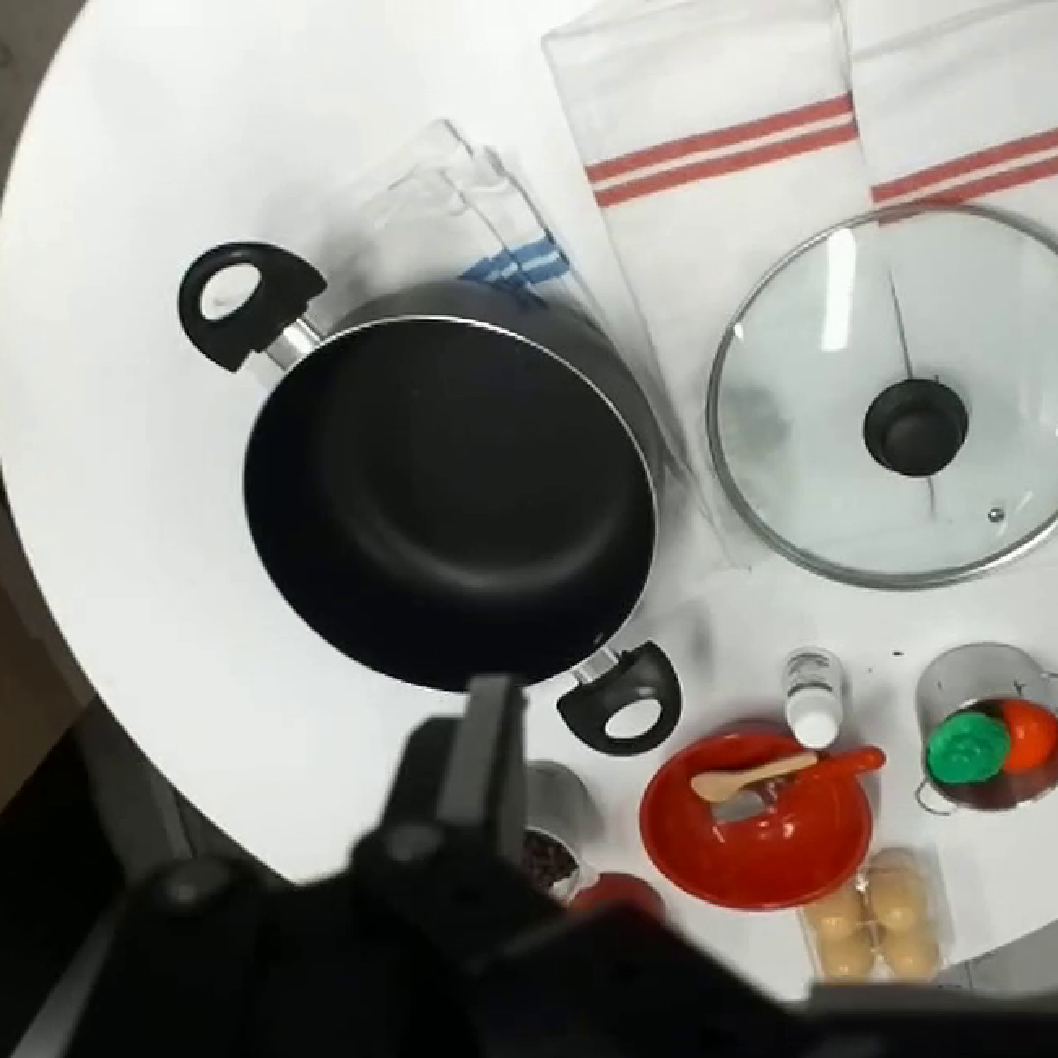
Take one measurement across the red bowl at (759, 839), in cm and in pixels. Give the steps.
Actual size ≈ 16.4 cm
Opposite edges: (639, 819), (870, 819)
Size in the image = 870 - 639 = 231 px
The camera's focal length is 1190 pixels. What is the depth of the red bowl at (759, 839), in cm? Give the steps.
Distance from the camera = focal length × actual size / size in the image = 1190 × 16.4 / 231 = 84.5 cm
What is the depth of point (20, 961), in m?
1.52
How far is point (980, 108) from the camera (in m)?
0.64
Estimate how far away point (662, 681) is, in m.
0.75
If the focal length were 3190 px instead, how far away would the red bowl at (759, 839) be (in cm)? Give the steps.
Distance from the camera = focal length × actual size / size in the image = 3190 × 16.4 / 231 = 226.5 cm
